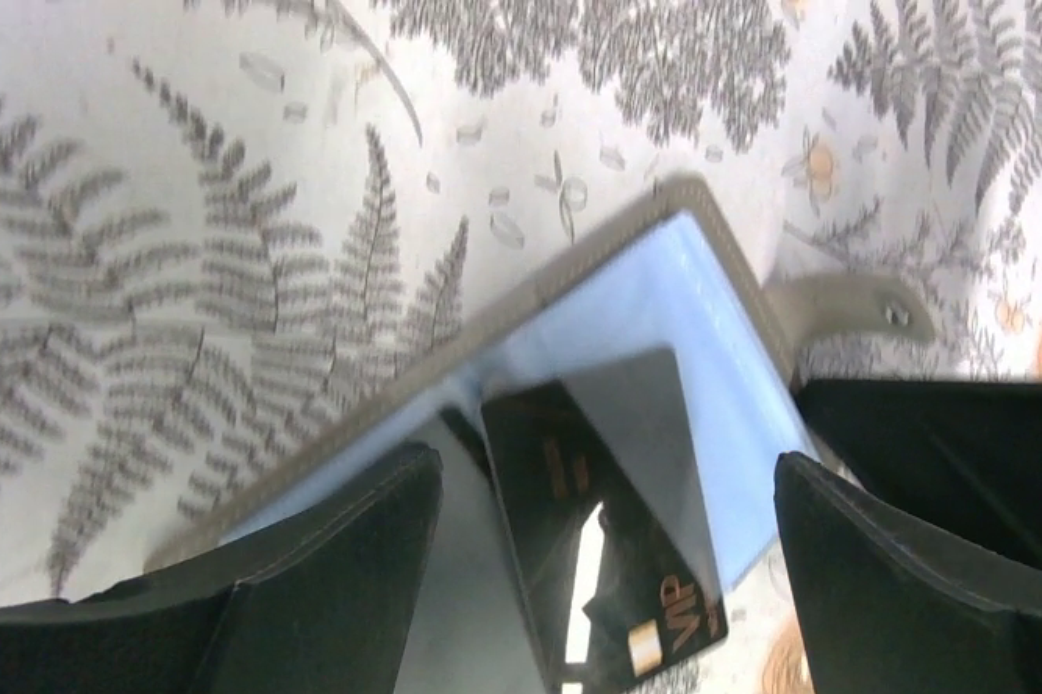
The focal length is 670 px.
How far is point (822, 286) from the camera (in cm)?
21.2
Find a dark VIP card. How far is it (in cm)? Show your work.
Pixel: (597, 485)
Opposite edges: (573, 376), (647, 678)
Span in the image = √((647 − 573)² + (678 − 376)²) = 311 px
True span ≈ 8.4 cm
Depth = focal length × true span ÷ span in the image = 670 × 8.4 ÷ 311 = 18.1 cm
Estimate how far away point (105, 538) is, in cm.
12.9
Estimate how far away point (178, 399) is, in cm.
13.4
